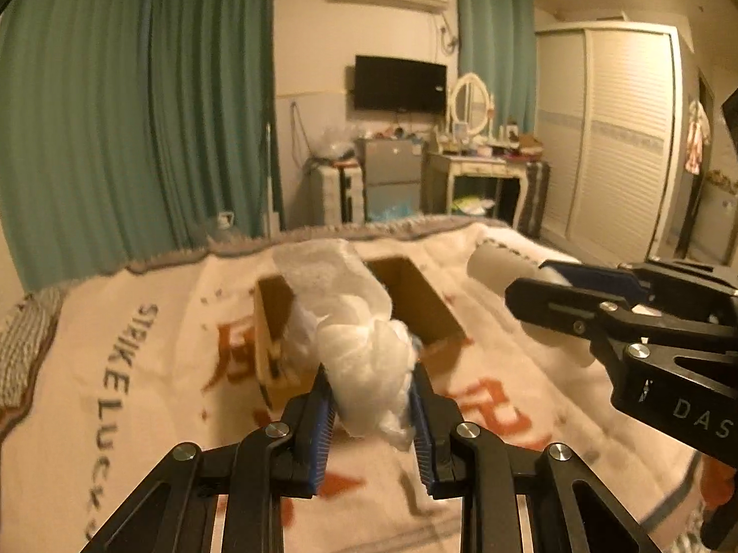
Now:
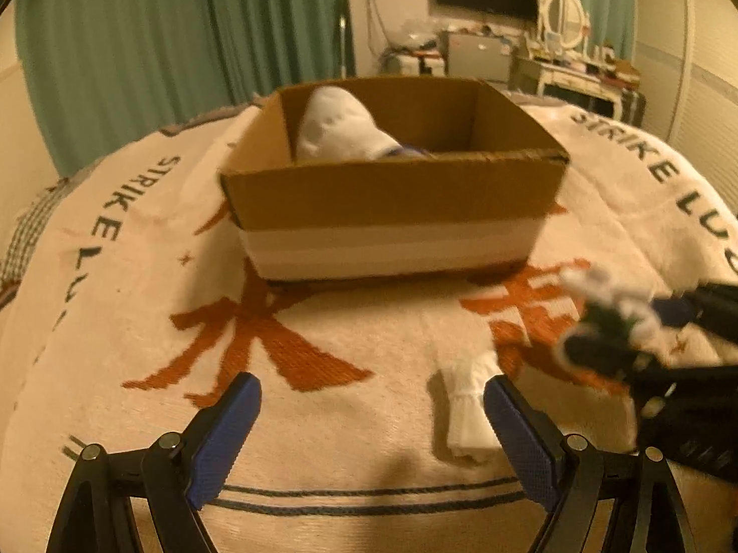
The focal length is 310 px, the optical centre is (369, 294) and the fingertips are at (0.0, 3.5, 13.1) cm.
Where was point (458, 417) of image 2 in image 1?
[420, 494]
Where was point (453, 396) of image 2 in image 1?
[414, 484]
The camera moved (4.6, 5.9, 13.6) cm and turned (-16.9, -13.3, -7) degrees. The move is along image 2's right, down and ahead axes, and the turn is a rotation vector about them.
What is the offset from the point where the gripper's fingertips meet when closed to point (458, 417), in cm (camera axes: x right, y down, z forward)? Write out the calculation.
In image 1: (420, 494)
Lens distortion: too large to triangulate
Depth by eye ≈ 14.4 cm
Right of the camera ≈ 4.5 cm
Down from the camera ≈ 6.3 cm
From the fingertips = (right, down, depth) − fingertips = (4.5, 6.3, 14.4) − (0.0, 3.5, 13.1) = (4.5, 2.8, 1.3) cm
Between the fingers? no
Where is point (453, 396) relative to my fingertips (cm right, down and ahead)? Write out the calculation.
In image 1: (414, 484)
Lens distortion: too large to triangulate
Depth by eye ≈ 15.6 cm
Right of the camera ≈ 4.5 cm
Down from the camera ≈ 5.5 cm
From the fingertips = (right, down, depth) − fingertips = (4.5, 5.5, 15.6) − (0.0, 3.5, 13.1) = (4.5, 2.0, 2.5) cm
Between the fingers? no
